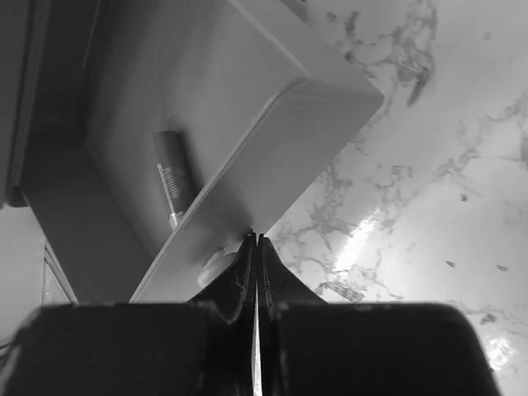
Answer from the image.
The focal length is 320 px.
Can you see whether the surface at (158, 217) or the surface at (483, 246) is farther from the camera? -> surface at (158, 217)
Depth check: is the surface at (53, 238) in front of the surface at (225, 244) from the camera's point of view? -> No
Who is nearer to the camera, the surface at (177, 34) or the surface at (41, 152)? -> surface at (177, 34)
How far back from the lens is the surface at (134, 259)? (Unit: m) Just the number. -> 0.219
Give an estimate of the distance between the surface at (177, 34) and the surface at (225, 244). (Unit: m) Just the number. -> 0.125
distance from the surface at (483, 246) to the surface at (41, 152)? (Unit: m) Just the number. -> 0.286
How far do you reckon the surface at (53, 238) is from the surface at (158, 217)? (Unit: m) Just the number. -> 0.063
